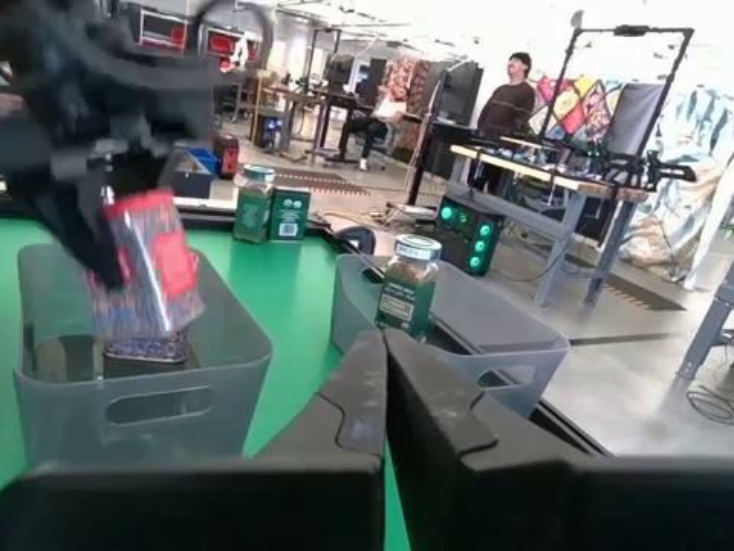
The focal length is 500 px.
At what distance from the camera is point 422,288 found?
491 mm

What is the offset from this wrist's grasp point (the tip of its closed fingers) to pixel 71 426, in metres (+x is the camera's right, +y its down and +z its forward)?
(-0.161, 0.063, 0.144)

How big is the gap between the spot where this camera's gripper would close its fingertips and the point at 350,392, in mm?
35

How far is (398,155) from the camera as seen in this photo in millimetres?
4623

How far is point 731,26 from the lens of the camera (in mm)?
4025

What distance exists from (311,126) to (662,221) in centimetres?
321.6

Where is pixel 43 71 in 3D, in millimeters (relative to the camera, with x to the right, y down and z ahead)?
(-155, -98, 223)

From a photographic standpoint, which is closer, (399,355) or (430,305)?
(399,355)

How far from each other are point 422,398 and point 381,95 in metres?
4.850

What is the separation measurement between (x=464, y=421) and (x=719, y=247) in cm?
523.0

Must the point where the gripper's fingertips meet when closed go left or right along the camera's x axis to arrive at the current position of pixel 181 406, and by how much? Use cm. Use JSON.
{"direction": "left", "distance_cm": 11.0}

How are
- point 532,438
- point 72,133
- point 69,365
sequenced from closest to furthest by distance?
point 532,438 < point 72,133 < point 69,365

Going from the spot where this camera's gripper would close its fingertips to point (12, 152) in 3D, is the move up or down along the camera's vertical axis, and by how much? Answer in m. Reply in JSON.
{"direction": "up", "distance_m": 0.075}

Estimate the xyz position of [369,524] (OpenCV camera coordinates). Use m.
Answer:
(0.000, 0.018, 0.036)

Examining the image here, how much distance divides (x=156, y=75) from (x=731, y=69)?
5069 mm

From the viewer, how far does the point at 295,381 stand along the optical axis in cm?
43.3

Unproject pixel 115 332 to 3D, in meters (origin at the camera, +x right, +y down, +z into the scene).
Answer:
(-0.158, 0.036, 0.299)

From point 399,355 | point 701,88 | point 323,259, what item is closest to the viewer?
point 399,355

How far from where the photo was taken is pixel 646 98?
302.9 cm

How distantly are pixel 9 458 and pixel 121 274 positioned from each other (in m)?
0.132

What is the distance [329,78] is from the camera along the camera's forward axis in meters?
4.615

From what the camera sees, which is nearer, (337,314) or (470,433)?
(470,433)

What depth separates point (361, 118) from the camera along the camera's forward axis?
4.578 meters

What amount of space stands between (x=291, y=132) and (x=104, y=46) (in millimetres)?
4532

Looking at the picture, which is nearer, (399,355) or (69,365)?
(399,355)

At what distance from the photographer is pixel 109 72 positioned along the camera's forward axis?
239mm

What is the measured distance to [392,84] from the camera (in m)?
4.573
